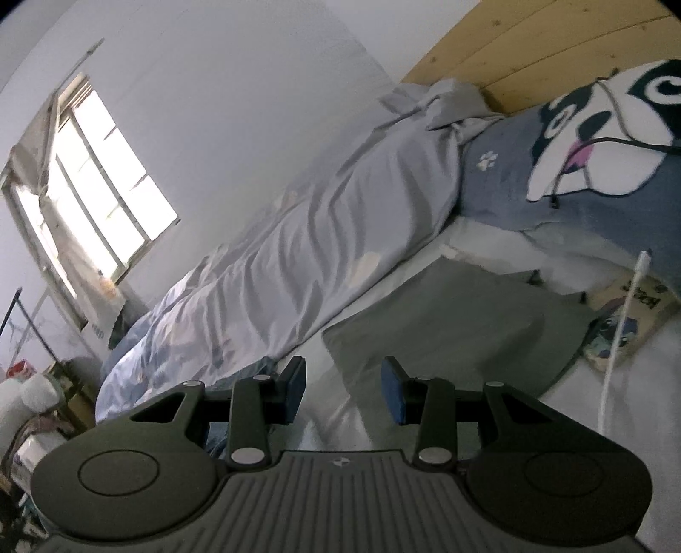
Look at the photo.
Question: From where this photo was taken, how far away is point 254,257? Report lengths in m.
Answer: approximately 0.938 m

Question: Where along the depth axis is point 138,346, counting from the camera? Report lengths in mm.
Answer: approximately 1058 mm

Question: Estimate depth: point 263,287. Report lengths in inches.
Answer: approximately 33.6 in

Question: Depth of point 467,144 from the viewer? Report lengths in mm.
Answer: approximately 630 mm

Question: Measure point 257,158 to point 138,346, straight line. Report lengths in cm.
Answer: approximately 91.8 cm

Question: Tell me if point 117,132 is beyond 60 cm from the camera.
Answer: yes

